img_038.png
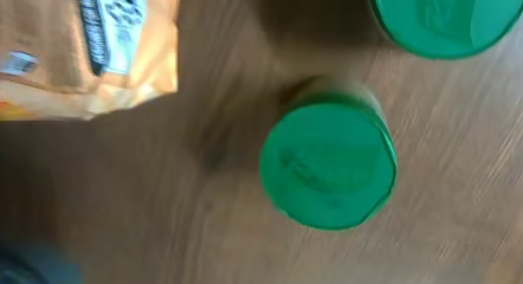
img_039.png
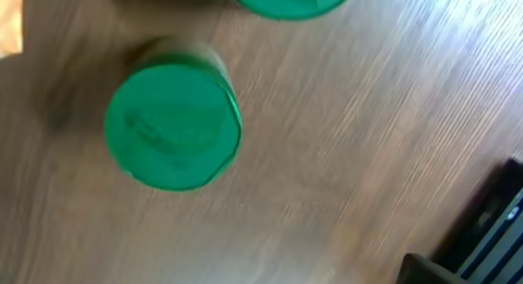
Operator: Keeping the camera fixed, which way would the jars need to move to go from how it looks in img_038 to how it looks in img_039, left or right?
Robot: left
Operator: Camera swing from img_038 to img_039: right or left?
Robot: right
